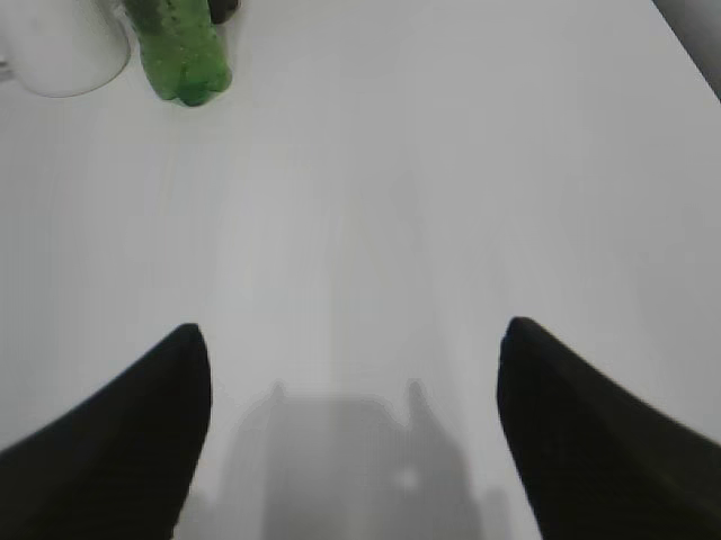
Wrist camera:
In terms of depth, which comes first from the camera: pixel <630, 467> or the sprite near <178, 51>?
pixel <630, 467>
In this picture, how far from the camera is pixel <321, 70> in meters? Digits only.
0.423
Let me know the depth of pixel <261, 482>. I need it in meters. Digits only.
0.252
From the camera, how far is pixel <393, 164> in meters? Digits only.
0.363
